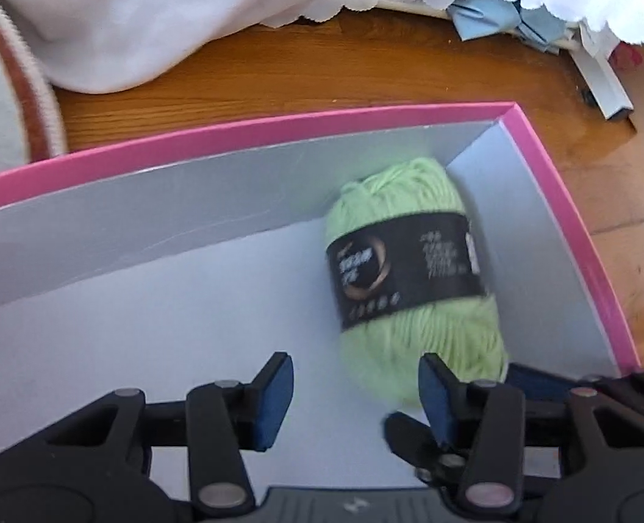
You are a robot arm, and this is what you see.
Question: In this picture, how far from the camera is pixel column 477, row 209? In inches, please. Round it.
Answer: around 10 in

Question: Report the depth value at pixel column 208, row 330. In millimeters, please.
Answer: around 221 mm

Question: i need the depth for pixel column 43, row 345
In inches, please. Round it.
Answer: around 7 in

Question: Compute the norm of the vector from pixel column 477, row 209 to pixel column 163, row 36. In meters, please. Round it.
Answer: around 0.21 m

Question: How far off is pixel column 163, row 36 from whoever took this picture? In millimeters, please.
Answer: around 231 mm

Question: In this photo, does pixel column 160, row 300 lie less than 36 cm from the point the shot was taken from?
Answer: yes

